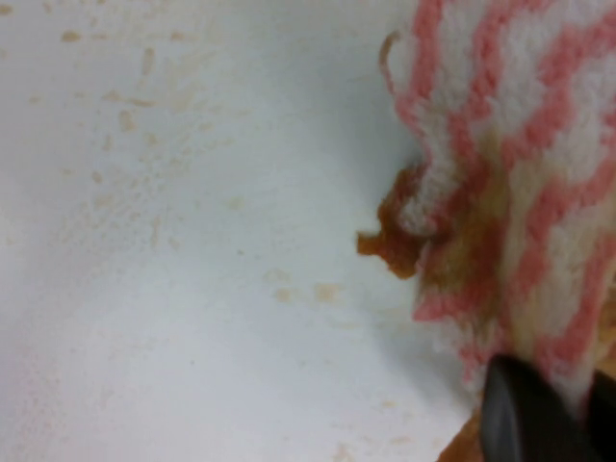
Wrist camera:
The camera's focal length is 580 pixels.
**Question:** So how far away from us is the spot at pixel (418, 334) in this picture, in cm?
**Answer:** Approx. 14.3 cm

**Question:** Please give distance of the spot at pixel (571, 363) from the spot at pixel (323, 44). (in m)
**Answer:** Approx. 0.086 m

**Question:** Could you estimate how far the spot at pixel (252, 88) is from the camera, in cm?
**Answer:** Approx. 14.3 cm

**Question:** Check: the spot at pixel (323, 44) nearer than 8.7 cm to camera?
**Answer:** No

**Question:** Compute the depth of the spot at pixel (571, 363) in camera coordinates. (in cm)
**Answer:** Approx. 10.4 cm

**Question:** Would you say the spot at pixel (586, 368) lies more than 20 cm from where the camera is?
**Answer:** No

